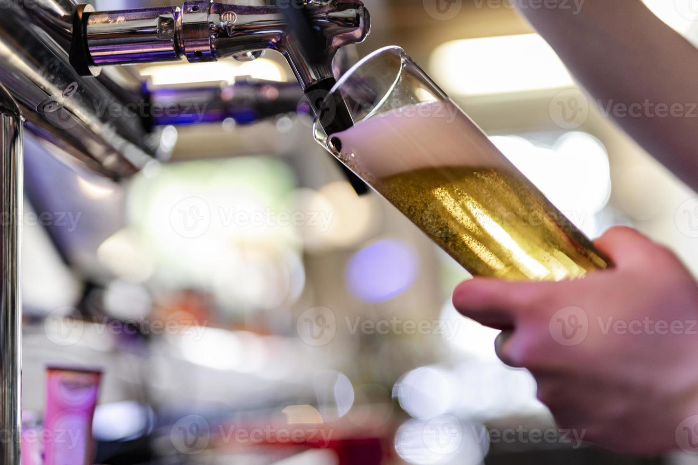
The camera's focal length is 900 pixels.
In the real world, how wide is the tall beer glass?
a) 10.7 cm
b) 18.7 cm
c) 3.5 cm
d) 6.1 cm
=> d
Tell me the actual length of the glass rim @ 357,68.
a) 3.3 cm
b) 1.8 cm
c) 11.3 cm
d) 6.1 cm
=> d
At what distance from the camera does the glass rim @ 357,68 appear?
a) 47.9 cm
b) 13.9 cm
c) 25.8 cm
d) 88.7 cm
=> a
